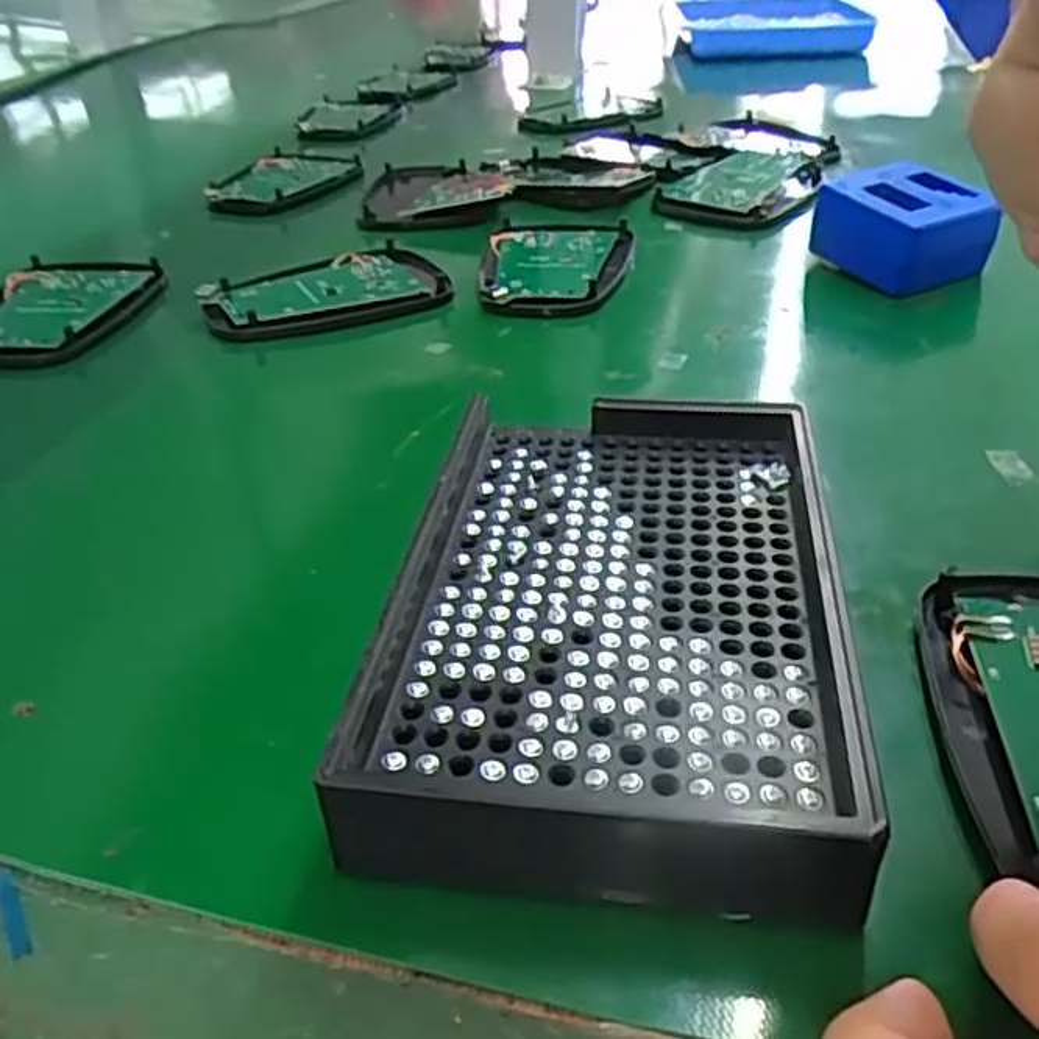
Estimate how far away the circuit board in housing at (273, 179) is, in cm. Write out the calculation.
Opposite edges: (209, 210), (357, 155)
Actual size ≈ 8.8 cm
Size in pixels = √((357 - 209)² + (210 - 155)²) = 158 px
Focal length ≈ 940 px
Depth = focal length · actual size / size in pixels = 940 · 8.8 / 158 = 52.4 cm
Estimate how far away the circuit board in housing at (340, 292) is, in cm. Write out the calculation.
Opposite edges: (204, 321), (445, 272)
Actual size ≈ 10.0 cm
Size in pixels = √((445 - 204)² + (321 - 272)²) = 246 px
Depth = focal length · actual size / size in pixels = 940 · 10.0 / 246 = 38.2 cm
